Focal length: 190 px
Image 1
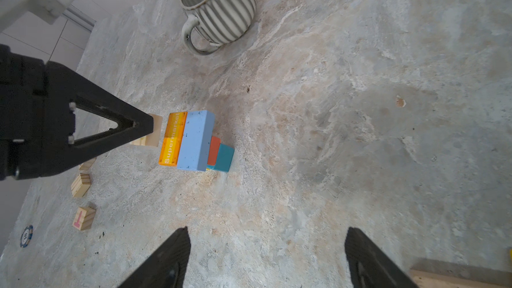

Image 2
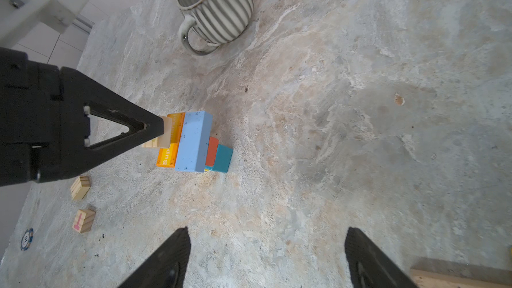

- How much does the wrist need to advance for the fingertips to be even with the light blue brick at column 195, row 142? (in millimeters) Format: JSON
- {"estimate_mm": 113}
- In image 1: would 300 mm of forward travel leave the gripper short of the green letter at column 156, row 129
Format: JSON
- {"estimate": false}
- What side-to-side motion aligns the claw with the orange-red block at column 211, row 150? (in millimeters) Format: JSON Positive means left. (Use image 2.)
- {"left_mm": 58}
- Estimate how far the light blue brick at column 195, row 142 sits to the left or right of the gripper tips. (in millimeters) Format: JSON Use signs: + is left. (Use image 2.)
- {"left_mm": 72}
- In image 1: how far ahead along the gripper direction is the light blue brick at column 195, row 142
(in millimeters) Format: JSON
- {"estimate_mm": 114}
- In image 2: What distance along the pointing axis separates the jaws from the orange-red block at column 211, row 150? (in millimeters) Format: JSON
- {"estimate_mm": 123}
